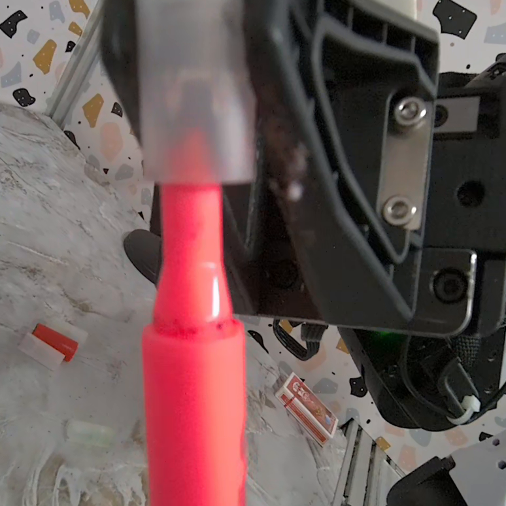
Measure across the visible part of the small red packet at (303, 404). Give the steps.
Actual size ≈ 9.6 cm
Edges: (280, 378), (331, 436)
Apparent size = √((331 - 280)² + (436 - 378)²) = 77 px
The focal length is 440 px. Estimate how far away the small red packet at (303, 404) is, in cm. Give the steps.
Distance from the camera = focal length × actual size / apparent size = 440 × 9.6 / 77 = 54.9 cm
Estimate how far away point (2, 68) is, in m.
0.689
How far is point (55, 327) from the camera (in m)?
0.412
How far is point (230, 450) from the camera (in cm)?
6.3
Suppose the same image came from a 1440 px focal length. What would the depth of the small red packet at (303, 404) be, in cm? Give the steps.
Distance from the camera = focal length × actual size / apparent size = 1440 × 9.6 / 77 = 179.5 cm
